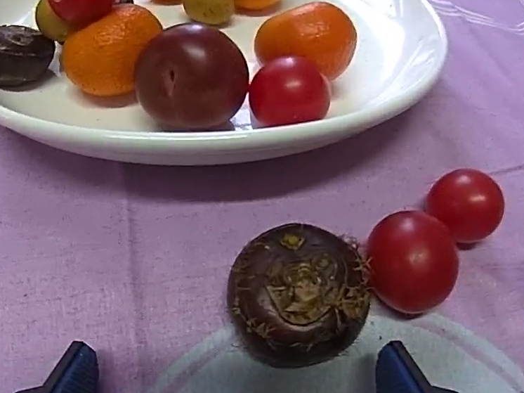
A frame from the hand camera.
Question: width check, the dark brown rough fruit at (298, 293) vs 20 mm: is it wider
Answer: Yep.

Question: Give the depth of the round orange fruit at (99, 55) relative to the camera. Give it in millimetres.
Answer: 150 mm.

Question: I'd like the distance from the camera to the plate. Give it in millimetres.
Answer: 199 mm.

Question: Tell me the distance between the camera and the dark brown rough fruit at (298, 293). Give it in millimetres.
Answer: 112 mm.

